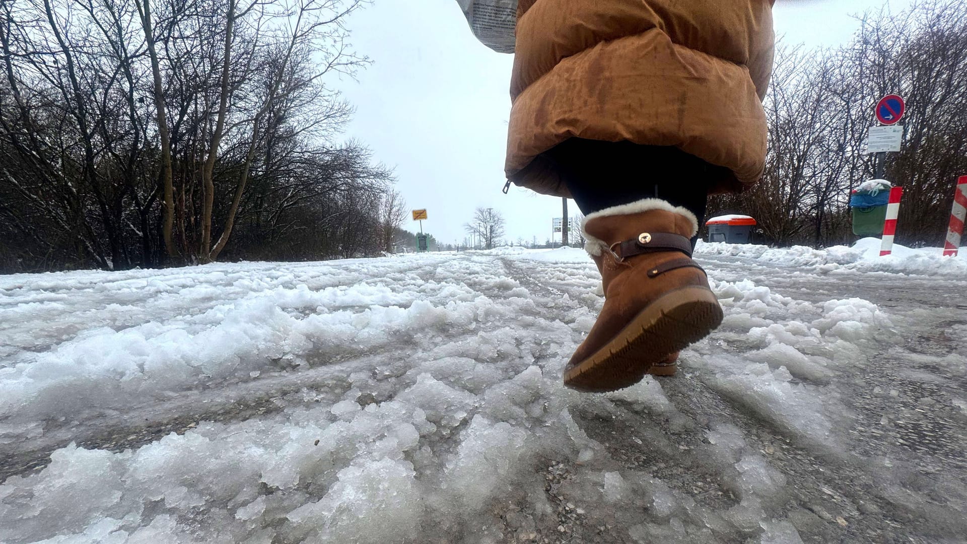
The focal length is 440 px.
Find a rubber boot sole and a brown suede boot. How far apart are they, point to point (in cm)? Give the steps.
Rubber boot sole: pixel (649, 341), depth ≈ 56.8 cm
Brown suede boot: pixel (641, 293), depth ≈ 61.2 cm
Difference across the image ≈ 5.9 cm
Depth difference = 61.2 - 56.8 = 4.4 cm
Total distance = sqrt(difference across the image^2 + depth difference^2) = sqrt(5.9^2 + 4.4^2) = 7.4 cm
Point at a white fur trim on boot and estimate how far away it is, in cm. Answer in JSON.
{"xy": [632, 209], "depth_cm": 66.9}
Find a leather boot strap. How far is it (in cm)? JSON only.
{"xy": [651, 245], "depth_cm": 64.3}
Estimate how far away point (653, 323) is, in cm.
56.4
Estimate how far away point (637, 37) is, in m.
0.655
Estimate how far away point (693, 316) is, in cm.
56.4
